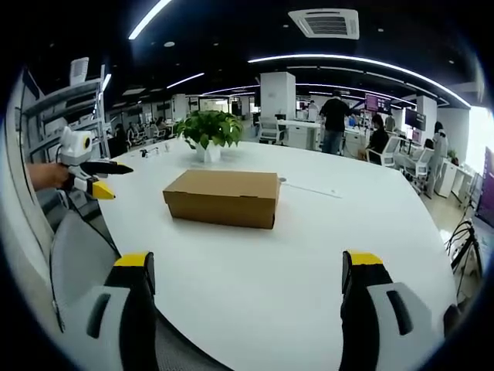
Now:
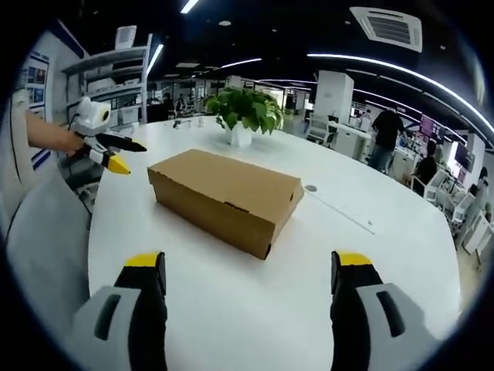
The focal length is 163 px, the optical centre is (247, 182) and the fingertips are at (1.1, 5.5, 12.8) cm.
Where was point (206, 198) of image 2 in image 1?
[224, 198]
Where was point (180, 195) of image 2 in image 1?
[196, 203]
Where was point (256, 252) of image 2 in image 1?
[265, 225]
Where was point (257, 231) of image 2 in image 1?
[264, 209]
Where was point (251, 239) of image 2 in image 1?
[260, 217]
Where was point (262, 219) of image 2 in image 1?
[267, 198]
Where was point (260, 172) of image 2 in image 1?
[249, 175]
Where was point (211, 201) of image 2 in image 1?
[229, 199]
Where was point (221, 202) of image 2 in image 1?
[237, 197]
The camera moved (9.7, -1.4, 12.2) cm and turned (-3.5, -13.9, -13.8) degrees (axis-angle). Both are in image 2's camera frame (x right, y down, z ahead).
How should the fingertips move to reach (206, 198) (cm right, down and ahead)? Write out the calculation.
Match in image 1: (224, 198)
Lens distortion: small
With the camera's turn undone = (224, 198) rotated by (3.5, 13.9, 13.8) degrees = (261, 187)
Shift in x = 261 − 206 = 55 px
Pixels from centre = 261 − 247 = 14 px
Depth = (focal length × move right − pixels from centre × move ahead) ÷ shift = (163 × 9.7 − 14 × 12.2) ÷ 55 = (1581.1 − 170.8) ÷ 55 = 1410.3 ÷ 55 = 25.6 cm
Right of the camera ≈ -6.6 cm
Down from the camera ≈ 2.5 cm
From the fingertips = (right, down, depth) − fingertips = (-6.6, 2.5, 25.6) − (1.1, 5.5, 12.8) = (-7.7, -3.0, 12.8) cm
Between the fingers? no
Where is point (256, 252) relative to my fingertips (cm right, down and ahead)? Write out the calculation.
Match in image 1: (265, 225)
Lens distortion: small
With the camera's turn undone = (265, 225) rotated by (3.5, 13.9, 13.8) degrees = (296, 224)
Shift in x = 296 − 256 = 40 px
Pixels from centre = 296 − 247 = 49 px
Depth = (focal length × move right − pixels from centre × move ahead) ÷ shift = (163 × 9.7 − 49 × 12.2) ÷ 40 = (1581.1 − 597.8) ÷ 40 = 983.3 ÷ 40 = 24.6 cm
Right of the camera ≈ 1.5 cm
Down from the camera ≈ 11.2 cm
From the fingertips = (right, down, depth) − fingertips = (1.5, 11.2, 24.6) − (1.1, 5.5, 12.8) = (0.4, 5.7, 11.8) cm
Between the fingers? no
